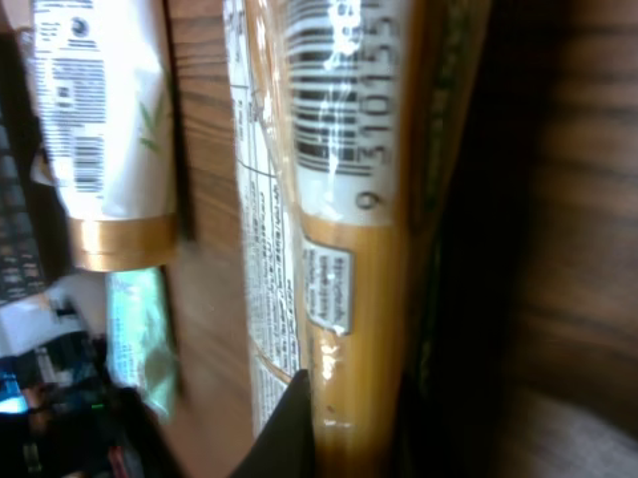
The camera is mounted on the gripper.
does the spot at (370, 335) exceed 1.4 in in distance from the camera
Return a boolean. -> true
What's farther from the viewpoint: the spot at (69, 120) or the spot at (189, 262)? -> spot at (189, 262)
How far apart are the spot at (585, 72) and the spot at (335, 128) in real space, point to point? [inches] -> 1.8
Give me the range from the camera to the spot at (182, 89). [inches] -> 8.2
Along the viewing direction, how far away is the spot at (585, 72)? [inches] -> 2.7
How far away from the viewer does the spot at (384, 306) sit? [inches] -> 2.6
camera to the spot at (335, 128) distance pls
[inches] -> 2.4
